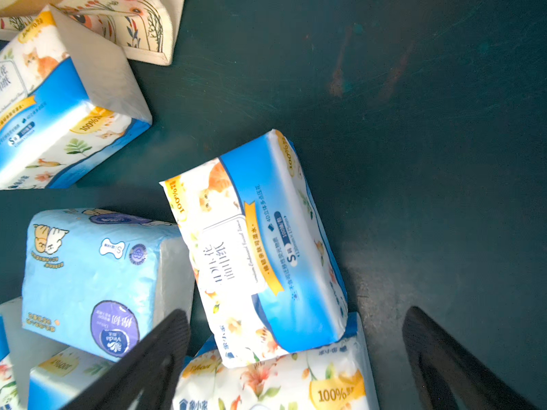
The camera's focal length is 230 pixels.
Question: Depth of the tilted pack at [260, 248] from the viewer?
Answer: about 14.4 cm

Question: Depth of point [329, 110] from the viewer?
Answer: about 20.1 cm

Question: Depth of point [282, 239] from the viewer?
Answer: about 14.2 cm

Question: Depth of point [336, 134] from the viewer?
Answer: about 20.0 cm

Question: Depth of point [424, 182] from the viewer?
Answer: about 18.1 cm

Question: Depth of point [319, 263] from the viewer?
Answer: about 14.5 cm

